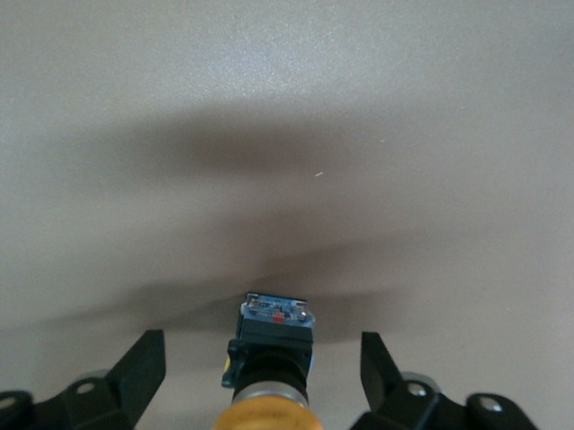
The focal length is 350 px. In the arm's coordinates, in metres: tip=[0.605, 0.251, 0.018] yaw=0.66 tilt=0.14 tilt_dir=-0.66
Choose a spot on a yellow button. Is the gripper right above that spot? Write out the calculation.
Yellow button: at (269, 416)
Spot straight below the gripper: (267, 315)
Offset right in the picture ≈ 0.002 m
Offset up in the picture ≈ 0.012 m (measured in the arm's xy plane; from this camera angle, the point appears below the landing spot)
Picture right, in the arm's axes = (cos(yaw), sin(yaw)) = (cos(0.66), sin(0.66)) = (0.790, 0.613)
Picture up, in the arm's axes = (-sin(yaw), cos(yaw)) = (-0.613, 0.790)
Move = offset right × picture right + offset up × picture up = 0.002 × (0.790, 0.613) + 0.012 × (-0.613, 0.790) = (-0.006, 0.011) m
New position = tip + move = (0.605, 0.251) + (-0.006, 0.011) = (0.599, 0.262) m
Length of the move = √((-0.006)² + 0.011²) = 0.013 m
Lined up (within 0.02 m)? 0.013 < 0.02, so yes
